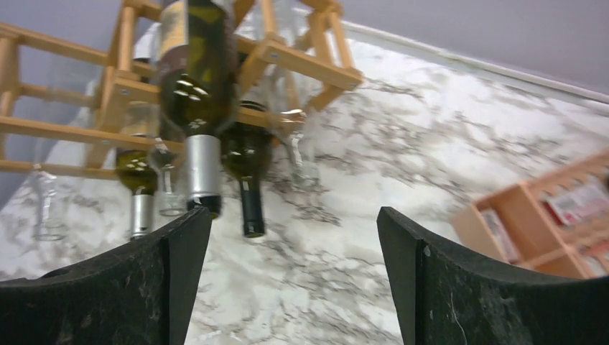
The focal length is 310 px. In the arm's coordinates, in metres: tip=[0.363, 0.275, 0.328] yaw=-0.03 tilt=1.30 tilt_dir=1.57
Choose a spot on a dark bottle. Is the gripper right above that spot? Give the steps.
Dark bottle: pixel (247, 169)
Going straight down, the gripper lands at: (330, 281)
Offset right in the image: about -0.099 m
Offset up in the image: about 0.131 m
Image right, in the arm's axes = (cos(yaw), sin(yaw)) = (cos(-0.03), sin(-0.03)) = (1.000, -0.030)
Image up, in the arm's axes = (-sin(yaw), cos(yaw)) = (0.030, 1.000)
Move = offset right * image right + offset up * image up = -0.099 * (1.000, -0.030) + 0.131 * (0.030, 1.000) = (-0.095, 0.134) m
Goal = tip + move = (0.363, 0.275) + (-0.095, 0.134) = (0.268, 0.409) m
Distance to move = sqrt((-0.095)^2 + 0.134^2) = 0.164 m
Lined up (within 0.02 m)? 0.164 >= 0.02, so no
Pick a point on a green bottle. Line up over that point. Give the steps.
Green bottle: pixel (138, 180)
Going straight down, the gripper lands at: (330, 281)
Offset right in the image: about -0.254 m
Offset up in the image: about 0.126 m
Image right, in the arm's axes = (cos(yaw), sin(yaw)) = (cos(-0.03), sin(-0.03)) = (1.000, -0.030)
Image up, in the arm's axes = (-sin(yaw), cos(yaw)) = (0.030, 1.000)
Move = offset right * image right + offset up * image up = -0.254 * (1.000, -0.030) + 0.126 * (0.030, 1.000) = (-0.250, 0.134) m
Goal = tip + move = (0.363, 0.275) + (-0.250, 0.134) = (0.113, 0.409) m
Distance to move = sqrt((-0.250)^2 + 0.134^2) = 0.284 m
Lined up before moving (within 0.02 m)? 0.284 >= 0.02, so no
